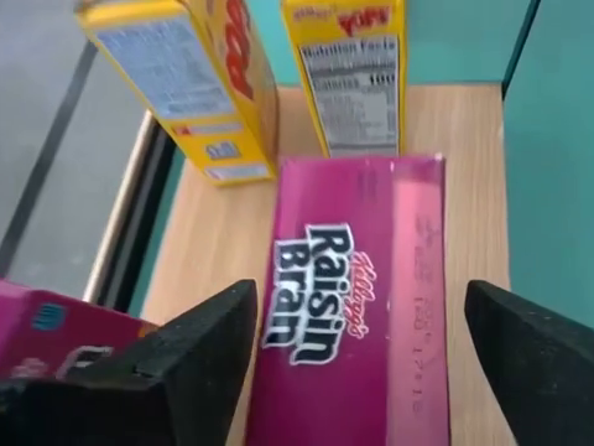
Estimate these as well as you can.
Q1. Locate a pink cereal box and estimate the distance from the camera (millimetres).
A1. (354, 297), 84 mm

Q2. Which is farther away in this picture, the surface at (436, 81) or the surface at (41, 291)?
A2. the surface at (436, 81)

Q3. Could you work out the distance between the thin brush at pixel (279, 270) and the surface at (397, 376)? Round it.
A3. not in view

